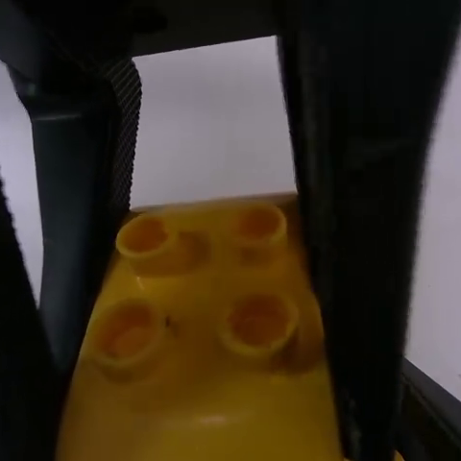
[INFO] claw tip to the yellow block near (200, 318) distance: 4.3 cm.
